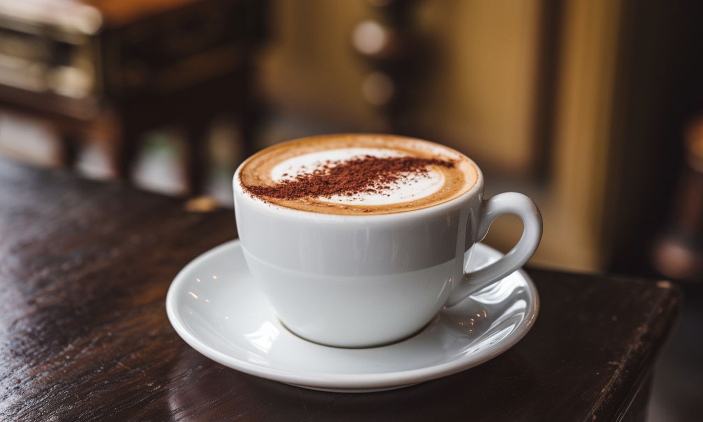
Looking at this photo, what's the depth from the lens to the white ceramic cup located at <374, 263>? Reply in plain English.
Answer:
That's 44.4 centimeters.
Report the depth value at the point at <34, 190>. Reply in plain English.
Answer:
Its depth is about 63.7 centimeters.
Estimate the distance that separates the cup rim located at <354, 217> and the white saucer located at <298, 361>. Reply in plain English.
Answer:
roughly 6.3 centimeters
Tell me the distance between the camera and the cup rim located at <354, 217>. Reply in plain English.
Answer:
Maybe 43.7 centimeters.
